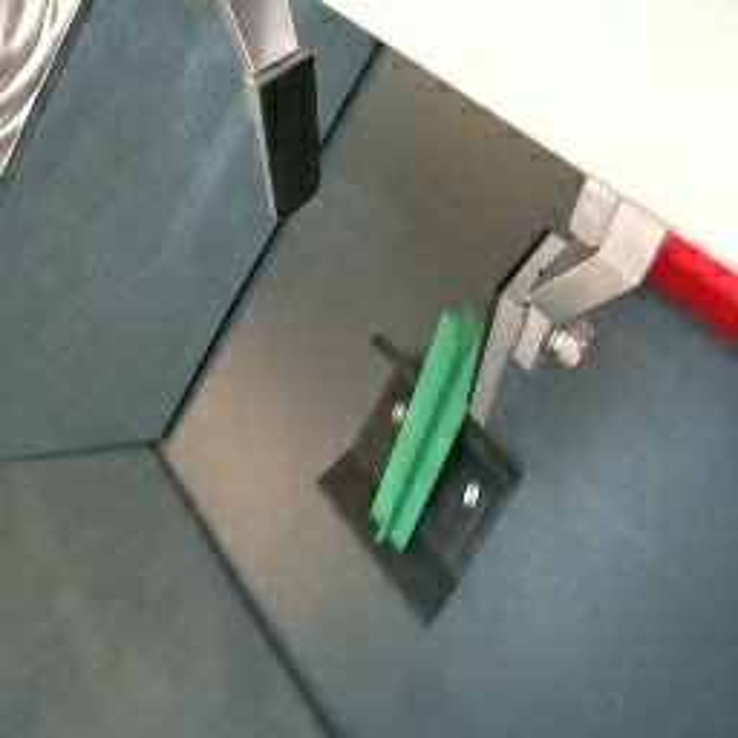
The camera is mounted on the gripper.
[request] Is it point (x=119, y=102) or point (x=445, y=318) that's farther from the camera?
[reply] point (x=119, y=102)
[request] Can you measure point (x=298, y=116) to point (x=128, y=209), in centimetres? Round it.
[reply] 34
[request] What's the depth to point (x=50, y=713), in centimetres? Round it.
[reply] 35
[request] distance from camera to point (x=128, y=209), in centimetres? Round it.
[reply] 42
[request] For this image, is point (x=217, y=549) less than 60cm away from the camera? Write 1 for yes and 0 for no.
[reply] 1
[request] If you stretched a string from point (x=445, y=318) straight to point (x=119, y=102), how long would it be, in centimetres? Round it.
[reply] 33
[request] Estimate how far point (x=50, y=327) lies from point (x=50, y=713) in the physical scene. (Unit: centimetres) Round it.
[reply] 25
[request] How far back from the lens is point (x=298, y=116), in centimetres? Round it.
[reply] 15
